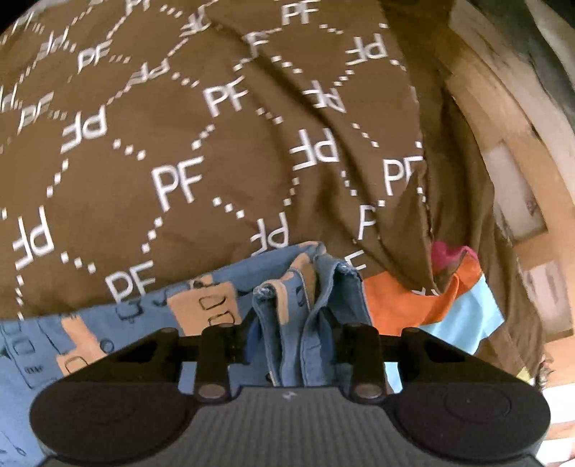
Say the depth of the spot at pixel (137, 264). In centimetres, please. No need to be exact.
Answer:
It's 14 cm away.
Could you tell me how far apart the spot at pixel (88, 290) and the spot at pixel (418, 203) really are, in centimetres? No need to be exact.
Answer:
Somewhere around 23 cm.
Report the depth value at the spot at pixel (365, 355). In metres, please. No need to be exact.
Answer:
Estimated at 0.07 m.
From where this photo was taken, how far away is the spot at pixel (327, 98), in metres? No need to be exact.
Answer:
Around 0.16 m.
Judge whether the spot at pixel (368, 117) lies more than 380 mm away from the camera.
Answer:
no
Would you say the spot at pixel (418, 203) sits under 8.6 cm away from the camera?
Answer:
no
